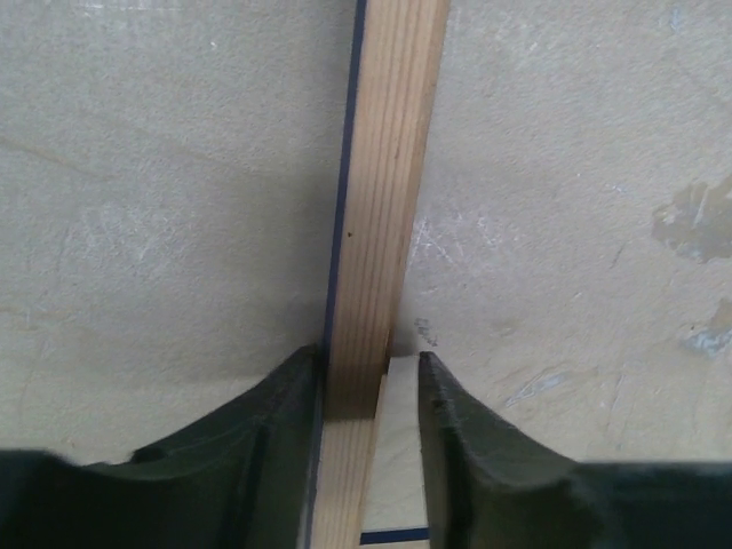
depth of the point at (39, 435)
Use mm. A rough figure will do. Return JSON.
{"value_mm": 150}
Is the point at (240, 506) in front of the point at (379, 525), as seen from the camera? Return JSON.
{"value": true}
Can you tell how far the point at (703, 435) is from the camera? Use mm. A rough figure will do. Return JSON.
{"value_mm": 197}
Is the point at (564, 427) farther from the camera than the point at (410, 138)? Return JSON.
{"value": true}
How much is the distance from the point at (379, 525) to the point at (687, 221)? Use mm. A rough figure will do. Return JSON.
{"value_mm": 156}
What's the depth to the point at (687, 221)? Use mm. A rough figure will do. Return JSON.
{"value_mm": 149}
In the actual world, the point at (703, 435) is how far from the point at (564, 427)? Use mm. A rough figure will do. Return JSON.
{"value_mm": 70}
